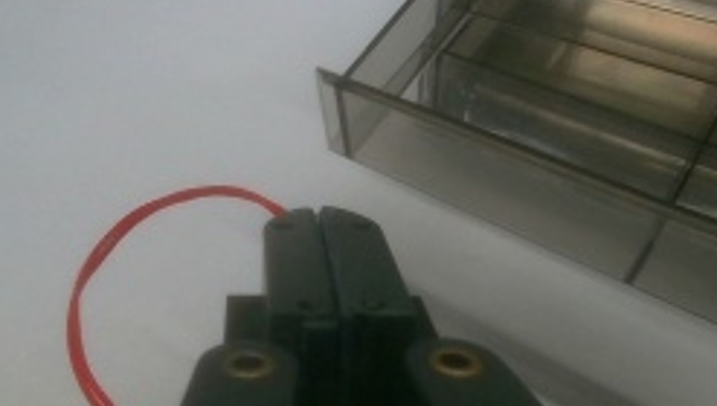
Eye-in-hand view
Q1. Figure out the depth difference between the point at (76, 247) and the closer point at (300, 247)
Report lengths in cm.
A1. 10.4 centimeters

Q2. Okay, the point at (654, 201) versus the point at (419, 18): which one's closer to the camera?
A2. the point at (654, 201)

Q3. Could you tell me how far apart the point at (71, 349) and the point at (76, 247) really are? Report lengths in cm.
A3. 3.8 centimeters

